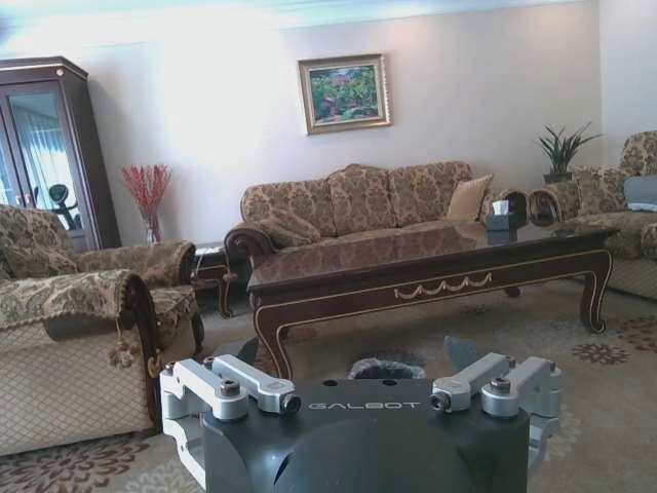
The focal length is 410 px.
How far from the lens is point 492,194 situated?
3.104 meters

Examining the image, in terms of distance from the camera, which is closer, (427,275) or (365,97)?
(427,275)

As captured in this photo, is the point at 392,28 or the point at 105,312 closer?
the point at 105,312

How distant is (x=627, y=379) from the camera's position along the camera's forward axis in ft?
4.957

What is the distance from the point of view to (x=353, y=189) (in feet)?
11.539

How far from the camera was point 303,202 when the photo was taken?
3451 millimetres

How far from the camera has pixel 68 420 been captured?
1468 millimetres

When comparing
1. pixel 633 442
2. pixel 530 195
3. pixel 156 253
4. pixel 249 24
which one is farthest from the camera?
pixel 249 24

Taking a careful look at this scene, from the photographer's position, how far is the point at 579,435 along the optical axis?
1244mm

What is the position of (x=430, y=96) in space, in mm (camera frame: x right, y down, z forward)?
(939, -1463, 3785)

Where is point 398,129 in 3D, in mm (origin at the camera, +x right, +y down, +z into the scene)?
(640, -1144, 3791)

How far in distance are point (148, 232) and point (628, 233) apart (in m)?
3.413

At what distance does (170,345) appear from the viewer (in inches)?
72.38

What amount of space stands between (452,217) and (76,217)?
3067 mm

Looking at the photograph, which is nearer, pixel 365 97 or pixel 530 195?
pixel 530 195

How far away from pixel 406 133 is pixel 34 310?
3288 millimetres

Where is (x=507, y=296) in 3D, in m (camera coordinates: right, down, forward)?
(1.158, 0.291, 2.639)

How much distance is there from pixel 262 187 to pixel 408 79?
1.697 meters

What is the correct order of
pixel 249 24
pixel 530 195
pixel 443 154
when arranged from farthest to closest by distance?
pixel 443 154 > pixel 249 24 > pixel 530 195

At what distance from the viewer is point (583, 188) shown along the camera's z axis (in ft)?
8.828

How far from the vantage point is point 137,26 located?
3.386 m

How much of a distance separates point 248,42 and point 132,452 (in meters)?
3.283

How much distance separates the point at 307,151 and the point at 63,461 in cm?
291.3
